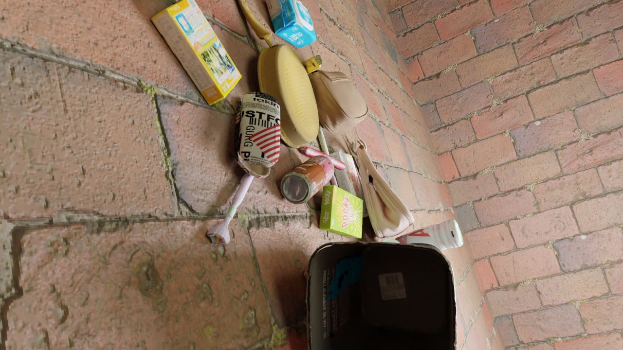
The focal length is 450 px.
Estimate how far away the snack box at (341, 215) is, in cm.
91.0
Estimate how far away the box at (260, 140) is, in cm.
69.4
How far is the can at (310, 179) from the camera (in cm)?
80.6
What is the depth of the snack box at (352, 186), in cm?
104.1
